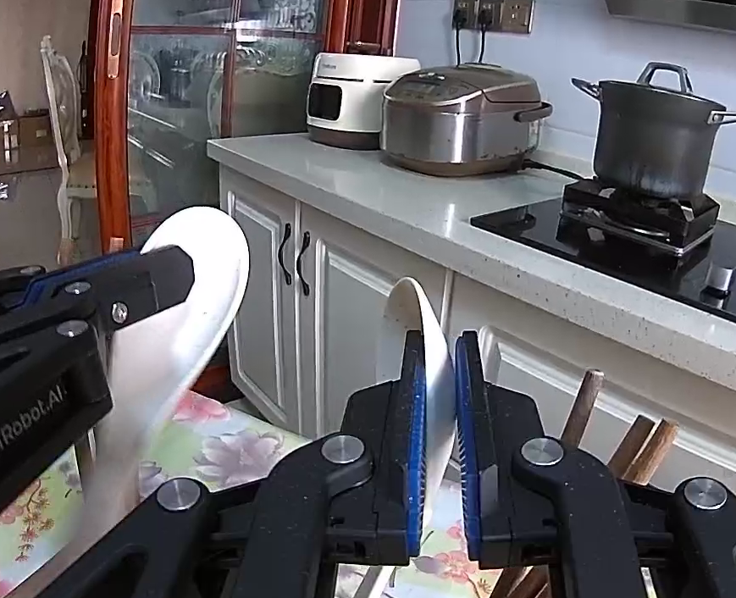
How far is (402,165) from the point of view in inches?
40.45

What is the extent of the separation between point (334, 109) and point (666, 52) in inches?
29.54

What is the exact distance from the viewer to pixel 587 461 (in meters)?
0.08

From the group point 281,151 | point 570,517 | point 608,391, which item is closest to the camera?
point 570,517

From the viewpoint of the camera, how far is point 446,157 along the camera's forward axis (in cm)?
95.0

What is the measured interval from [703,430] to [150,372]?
552 millimetres

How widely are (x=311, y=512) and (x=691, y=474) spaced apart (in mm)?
589

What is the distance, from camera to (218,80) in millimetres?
1316

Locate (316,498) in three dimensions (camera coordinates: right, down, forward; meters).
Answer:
(-0.008, 0.030, 0.075)

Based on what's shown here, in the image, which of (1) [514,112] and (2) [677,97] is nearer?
(2) [677,97]

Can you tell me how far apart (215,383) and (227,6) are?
1110 mm

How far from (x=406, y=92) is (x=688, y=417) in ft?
2.51

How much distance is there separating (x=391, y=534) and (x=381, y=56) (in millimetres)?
1191

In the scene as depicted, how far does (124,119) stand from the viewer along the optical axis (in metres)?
1.14

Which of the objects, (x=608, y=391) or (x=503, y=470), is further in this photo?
(x=608, y=391)

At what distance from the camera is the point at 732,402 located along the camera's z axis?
43.7 centimetres

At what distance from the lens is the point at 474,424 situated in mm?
92

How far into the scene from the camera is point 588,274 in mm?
577

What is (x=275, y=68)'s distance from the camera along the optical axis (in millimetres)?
1415

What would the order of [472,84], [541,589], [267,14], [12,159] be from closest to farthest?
[541,589], [472,84], [267,14], [12,159]

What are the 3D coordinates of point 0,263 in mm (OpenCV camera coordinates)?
(-1995, -99, 2310)

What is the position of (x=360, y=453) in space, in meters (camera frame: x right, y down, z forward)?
(-0.002, 0.025, 0.083)

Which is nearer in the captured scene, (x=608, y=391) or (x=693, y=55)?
(x=608, y=391)
